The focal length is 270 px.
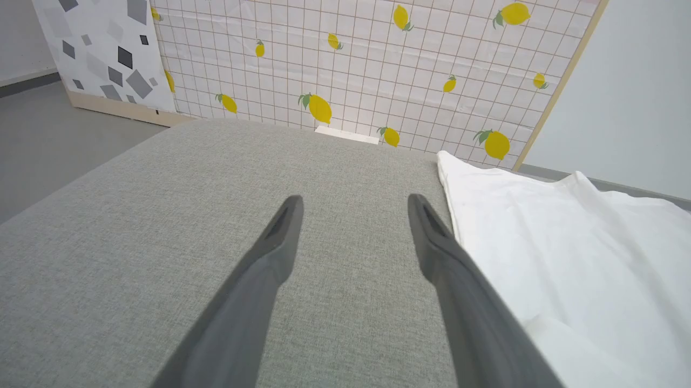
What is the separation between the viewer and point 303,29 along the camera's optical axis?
2.537ft

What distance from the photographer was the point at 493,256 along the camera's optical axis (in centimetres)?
22.9

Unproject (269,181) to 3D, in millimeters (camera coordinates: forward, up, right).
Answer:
(287, 3, -81)

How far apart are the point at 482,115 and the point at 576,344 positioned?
2.496 ft

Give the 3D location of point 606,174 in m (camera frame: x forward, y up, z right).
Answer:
(0.996, 0.039, 1.032)

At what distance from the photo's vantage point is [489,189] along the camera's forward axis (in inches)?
12.63

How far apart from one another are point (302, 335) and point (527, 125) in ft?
2.96

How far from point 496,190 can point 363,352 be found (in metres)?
0.26

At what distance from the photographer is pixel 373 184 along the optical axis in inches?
11.88

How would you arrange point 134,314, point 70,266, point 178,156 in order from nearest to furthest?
point 134,314 < point 70,266 < point 178,156

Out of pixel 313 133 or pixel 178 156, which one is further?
pixel 313 133

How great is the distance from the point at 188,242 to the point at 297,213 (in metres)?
0.16

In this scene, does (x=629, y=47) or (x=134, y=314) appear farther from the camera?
(x=629, y=47)

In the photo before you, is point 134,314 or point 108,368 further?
point 134,314

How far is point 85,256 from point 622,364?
39.2cm

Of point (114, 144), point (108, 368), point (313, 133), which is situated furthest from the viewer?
point (114, 144)

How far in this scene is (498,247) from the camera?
238 millimetres

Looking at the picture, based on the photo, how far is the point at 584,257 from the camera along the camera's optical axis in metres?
0.24

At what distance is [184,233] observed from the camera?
8.62 inches

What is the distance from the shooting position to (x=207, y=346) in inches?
2.14

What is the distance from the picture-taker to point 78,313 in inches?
6.28

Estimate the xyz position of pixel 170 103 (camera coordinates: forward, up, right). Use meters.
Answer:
(1.017, 0.316, -0.676)

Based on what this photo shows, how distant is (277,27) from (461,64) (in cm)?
54.8
